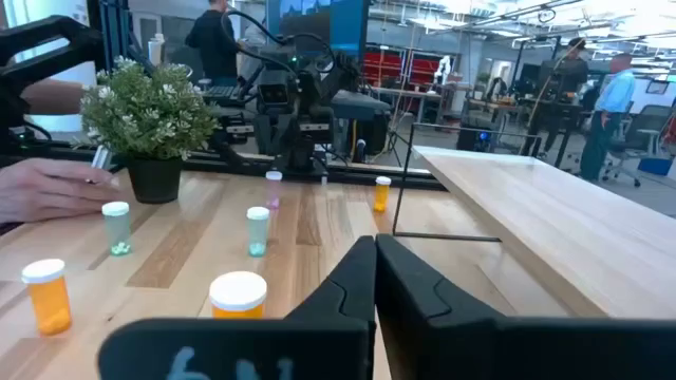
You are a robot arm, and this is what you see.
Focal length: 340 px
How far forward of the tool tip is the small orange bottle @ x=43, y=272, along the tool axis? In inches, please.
5.4
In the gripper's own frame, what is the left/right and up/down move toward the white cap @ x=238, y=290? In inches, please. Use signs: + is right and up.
(-3.7, -4.4)
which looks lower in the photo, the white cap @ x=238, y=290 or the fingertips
the white cap @ x=238, y=290
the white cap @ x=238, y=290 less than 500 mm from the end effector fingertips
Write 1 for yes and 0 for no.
1
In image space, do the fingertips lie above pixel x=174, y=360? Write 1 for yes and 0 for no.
1
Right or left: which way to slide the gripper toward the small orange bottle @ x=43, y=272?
left
